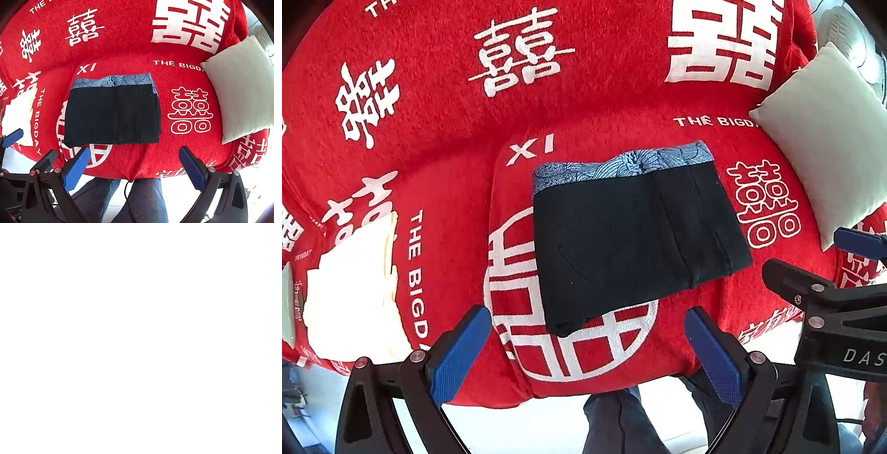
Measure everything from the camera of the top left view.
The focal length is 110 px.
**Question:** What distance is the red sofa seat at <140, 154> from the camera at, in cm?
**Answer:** It's roughly 29.7 cm from the lens.

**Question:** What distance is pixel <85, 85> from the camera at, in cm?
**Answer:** It's roughly 26.3 cm from the lens.

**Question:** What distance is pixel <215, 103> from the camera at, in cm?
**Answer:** It's roughly 32.3 cm from the lens.

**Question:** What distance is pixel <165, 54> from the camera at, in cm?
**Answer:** It's roughly 37.3 cm from the lens.

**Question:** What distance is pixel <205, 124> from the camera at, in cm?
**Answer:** It's roughly 30.5 cm from the lens.

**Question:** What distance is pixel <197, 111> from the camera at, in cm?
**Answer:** It's roughly 31.6 cm from the lens.

